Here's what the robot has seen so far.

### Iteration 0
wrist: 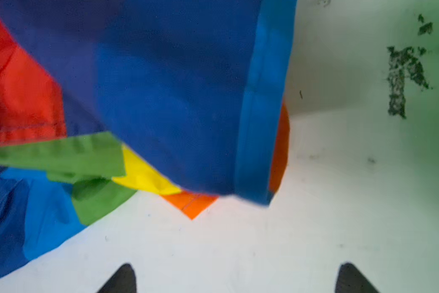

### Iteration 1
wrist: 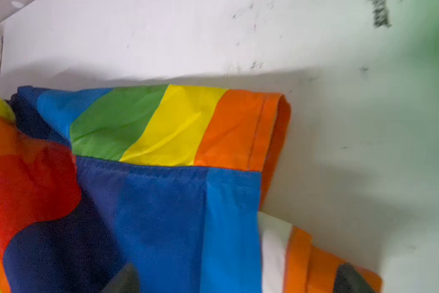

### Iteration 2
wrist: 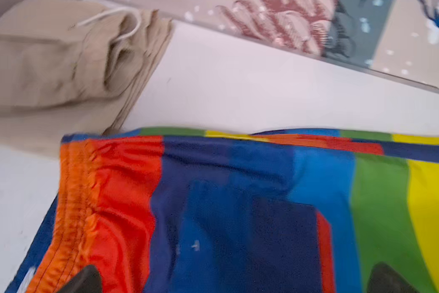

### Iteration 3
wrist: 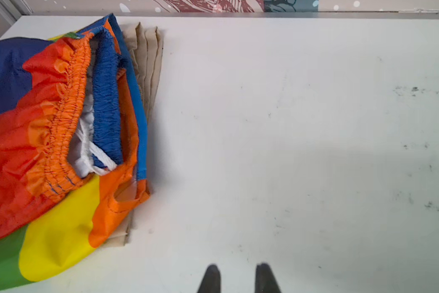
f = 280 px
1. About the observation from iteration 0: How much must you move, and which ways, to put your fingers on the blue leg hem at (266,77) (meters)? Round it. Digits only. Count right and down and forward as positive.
(0.01, -0.05, 0.05)
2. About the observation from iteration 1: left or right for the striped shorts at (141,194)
left
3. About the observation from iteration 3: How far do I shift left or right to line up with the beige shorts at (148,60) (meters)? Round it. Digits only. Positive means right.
-0.13
